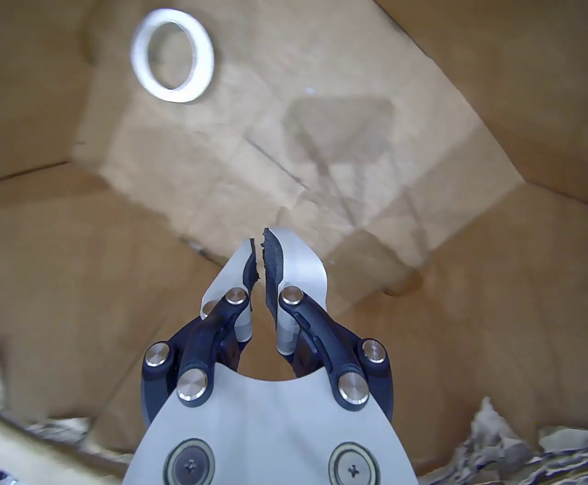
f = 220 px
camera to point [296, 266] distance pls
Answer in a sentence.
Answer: The camera is separated from point [296, 266] by 9.8 cm.
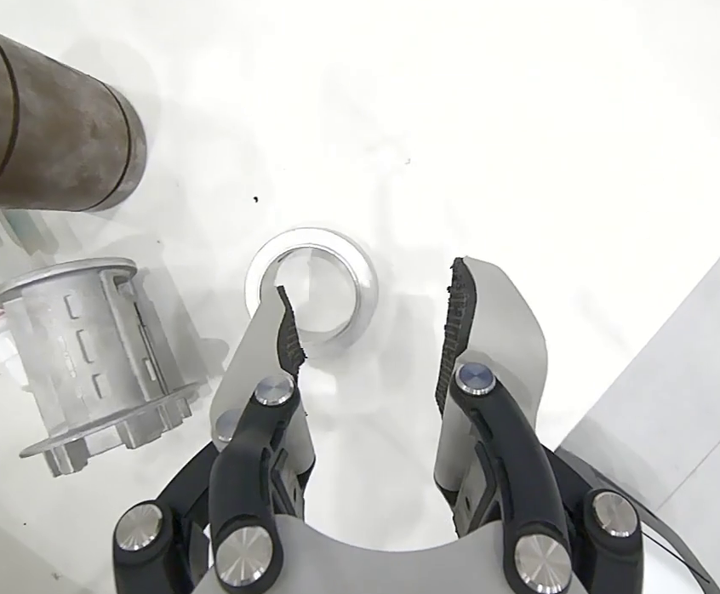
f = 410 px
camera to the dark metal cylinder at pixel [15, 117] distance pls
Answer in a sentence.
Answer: The camera is separated from the dark metal cylinder at pixel [15, 117] by 11.3 cm.
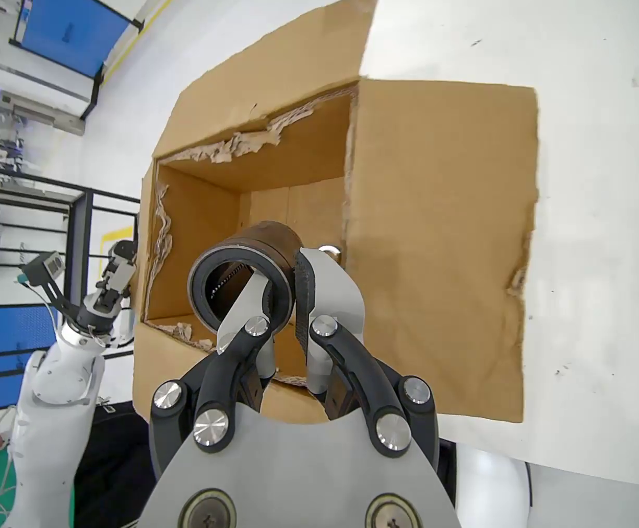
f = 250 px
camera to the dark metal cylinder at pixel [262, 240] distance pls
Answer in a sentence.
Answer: The camera is separated from the dark metal cylinder at pixel [262, 240] by 12.0 cm.
